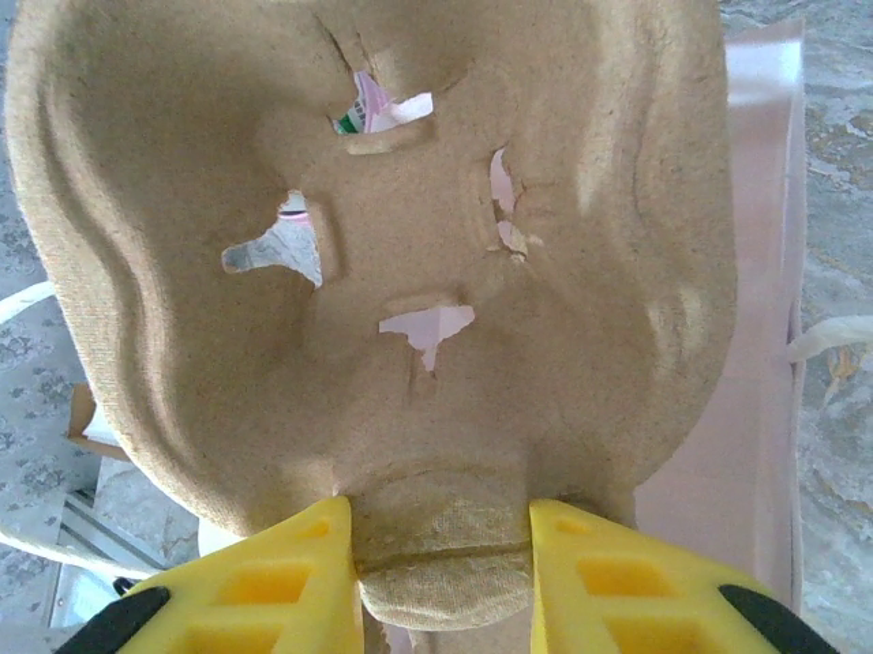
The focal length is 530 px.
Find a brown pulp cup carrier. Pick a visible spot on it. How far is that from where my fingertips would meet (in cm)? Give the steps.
Where the fingertips would meet: pixel (444, 529), depth ~ 9.3 cm
Brown pulp cup carrier: pixel (409, 203), depth ~ 11.1 cm
Forward = object depth - fingertip depth = 11.1 - 9.3 = 1.8 cm
Right of the fingertips ~ -0.7 cm
Down from the fingertips ~ -6.1 cm
Distance = sqrt(forward**2 + right**2 + down**2) = sqrt(1.8**2 + (-0.7)**2 + (-6.1)**2) = 6.4 cm
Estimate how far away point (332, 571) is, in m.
0.068
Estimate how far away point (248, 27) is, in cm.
8.2
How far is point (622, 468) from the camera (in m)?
0.090
